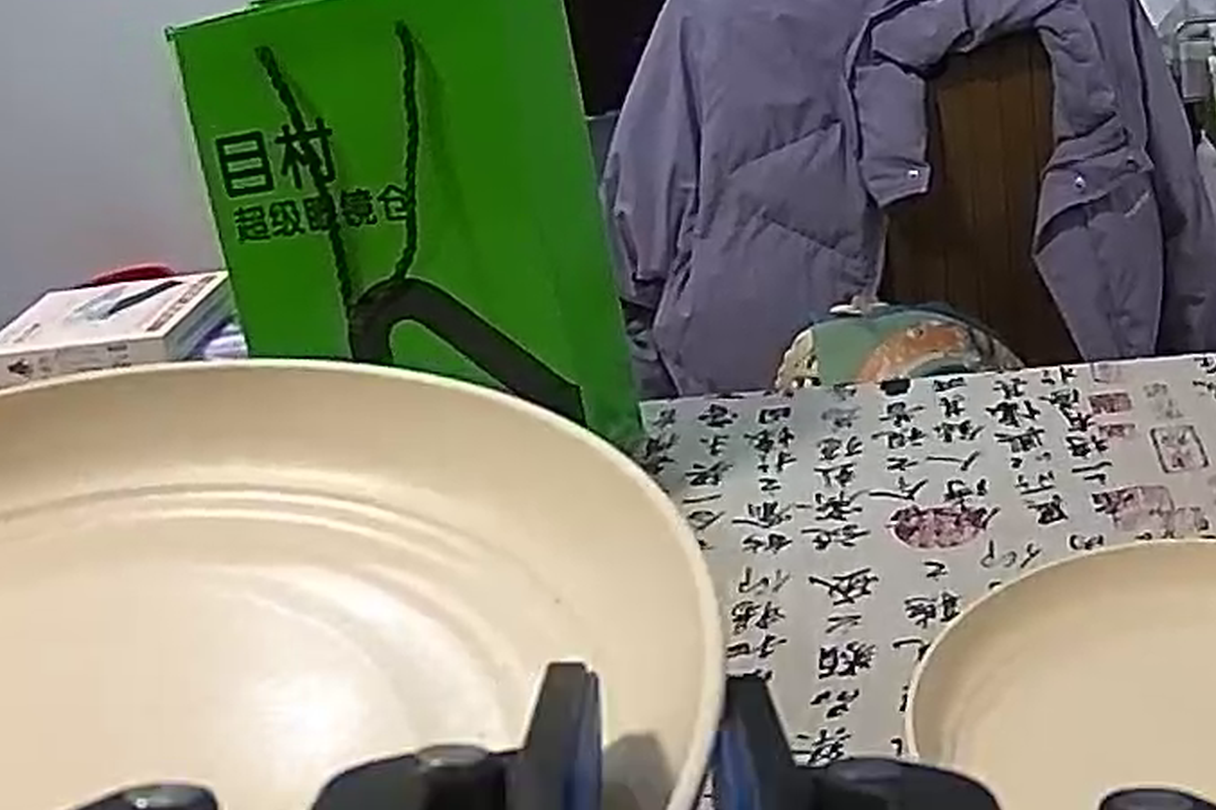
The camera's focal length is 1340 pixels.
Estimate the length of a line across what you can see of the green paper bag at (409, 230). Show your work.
Actual size ≈ 19.0 cm
Endpoints: (227, 267), (597, 193)
Apparent size = √((597 − 227)² + (267 − 193)²) = 377 px
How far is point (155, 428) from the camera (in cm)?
22.4
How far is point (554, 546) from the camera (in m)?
0.188
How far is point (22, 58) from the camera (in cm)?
290.2
